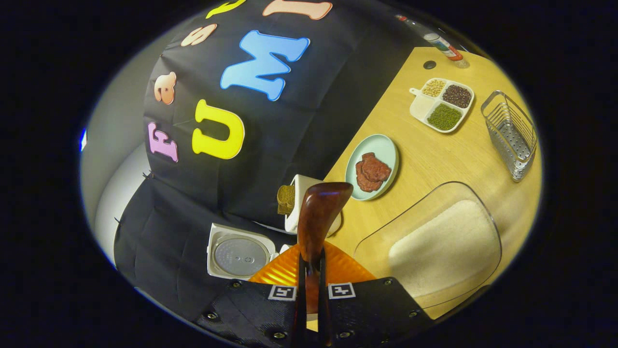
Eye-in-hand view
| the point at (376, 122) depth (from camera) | 488 mm |
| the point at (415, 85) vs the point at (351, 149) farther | the point at (351, 149) |
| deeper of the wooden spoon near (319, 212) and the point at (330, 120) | the point at (330, 120) |
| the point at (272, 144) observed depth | 675 mm |
